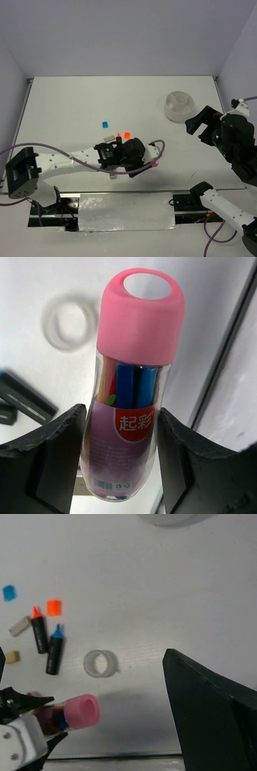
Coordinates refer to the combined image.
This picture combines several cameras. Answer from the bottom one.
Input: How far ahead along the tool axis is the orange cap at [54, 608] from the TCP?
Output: 0.297 m
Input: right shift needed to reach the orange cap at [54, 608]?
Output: no
